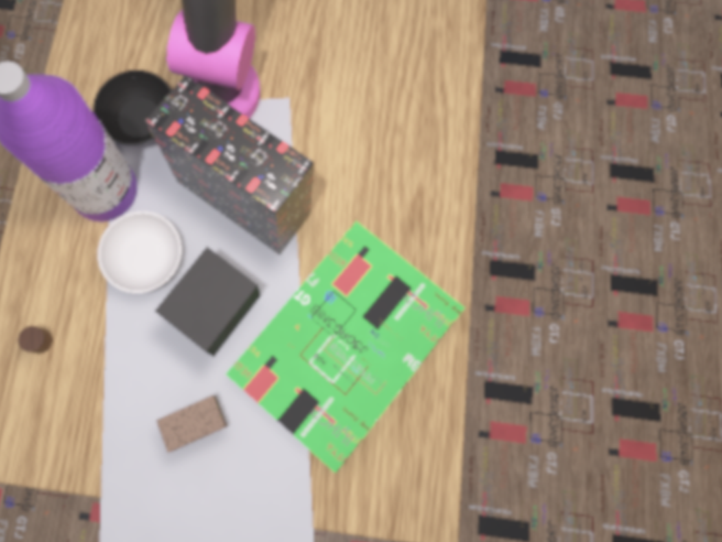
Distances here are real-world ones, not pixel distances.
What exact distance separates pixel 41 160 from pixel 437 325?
48.2 cm

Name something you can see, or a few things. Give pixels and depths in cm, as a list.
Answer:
- bowl (129, 105): 85.6 cm
- box (209, 301): 74.2 cm
- bottle (61, 141): 59.8 cm

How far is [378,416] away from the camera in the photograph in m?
0.80

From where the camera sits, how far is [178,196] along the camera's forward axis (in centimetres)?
84.3

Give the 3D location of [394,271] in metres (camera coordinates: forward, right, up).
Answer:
(0.837, 0.040, 0.000)

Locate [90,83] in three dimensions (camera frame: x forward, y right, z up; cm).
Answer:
(86.1, -36.6, 25.3)

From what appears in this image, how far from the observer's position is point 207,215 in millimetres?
842

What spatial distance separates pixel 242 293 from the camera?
747mm

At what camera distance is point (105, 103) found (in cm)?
83.5

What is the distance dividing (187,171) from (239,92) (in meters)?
0.15

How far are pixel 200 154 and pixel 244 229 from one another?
19.6 centimetres

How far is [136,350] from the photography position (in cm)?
80.1

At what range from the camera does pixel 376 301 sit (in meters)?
0.83

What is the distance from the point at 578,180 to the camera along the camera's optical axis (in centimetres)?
184.4
